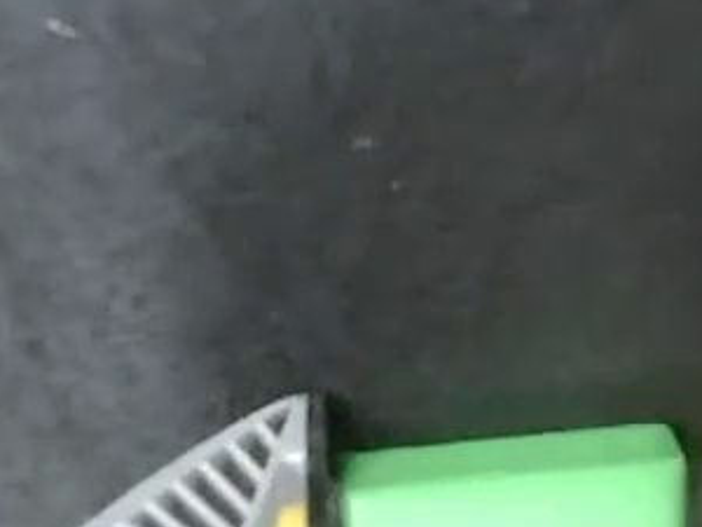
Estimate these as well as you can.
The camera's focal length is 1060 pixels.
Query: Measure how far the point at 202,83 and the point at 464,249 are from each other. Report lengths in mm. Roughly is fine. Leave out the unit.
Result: 29
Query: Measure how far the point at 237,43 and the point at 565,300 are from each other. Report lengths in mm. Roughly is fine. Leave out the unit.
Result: 40
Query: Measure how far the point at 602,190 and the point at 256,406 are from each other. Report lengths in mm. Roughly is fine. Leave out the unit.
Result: 41
